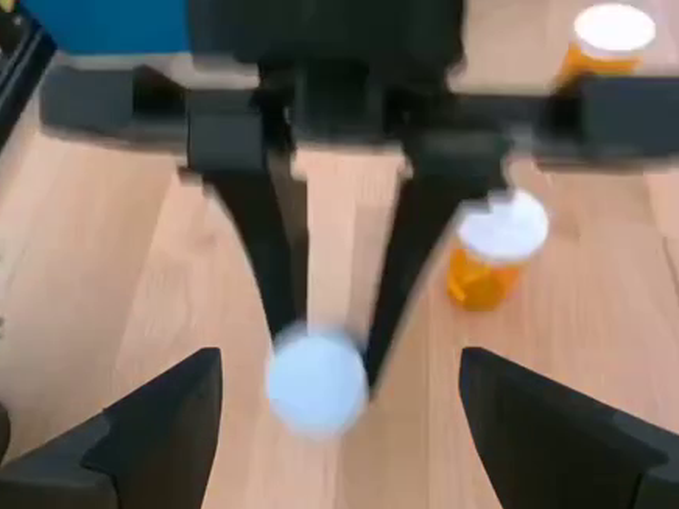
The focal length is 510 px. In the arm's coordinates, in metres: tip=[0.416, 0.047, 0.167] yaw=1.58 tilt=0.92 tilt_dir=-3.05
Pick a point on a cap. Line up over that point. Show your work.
Cap: pixel (318, 382)
Where the gripper would land: (348, 405)
Gap right in the image ≈ -0.008 m
Gap up in the image ≈ 0.006 m
Image right, in the arm's axes = (cos(yaw), sin(yaw)) = (cos(1.58), sin(1.58)) = (-0.009, 1.000)
Image up, in the arm's axes = (-sin(yaw), cos(yaw)) = (-1.000, -0.009)
Move = gap right × image right + gap up × image up = -0.008 × (-0.009, 1.000) + 0.006 × (-1.000, -0.009) = (-0.006, -0.008) m
Goal = tip + move = (0.416, 0.047) + (-0.006, -0.008) = (0.410, 0.039) m
Length of the move = √((-0.006)² + (-0.008)²) = 0.010 m
Lined up to begin with (within 0.02 m)? 0.010 < 0.02, so yes
